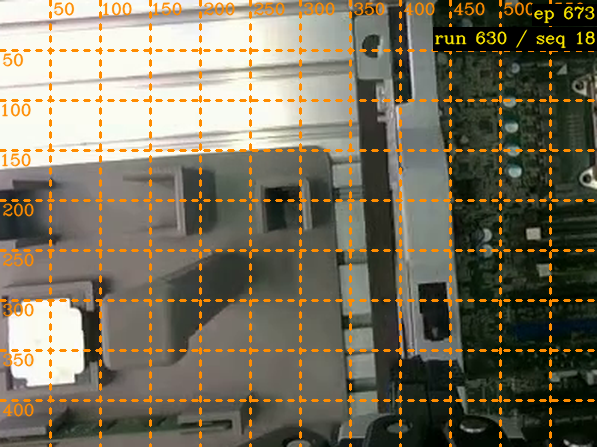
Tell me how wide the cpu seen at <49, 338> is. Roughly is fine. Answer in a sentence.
The breadth of the cpu seen at <49, 338> is about 4 cm.
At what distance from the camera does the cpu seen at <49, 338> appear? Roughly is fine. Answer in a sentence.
The scene depth at the cpu seen at <49, 338> is 35 cm.
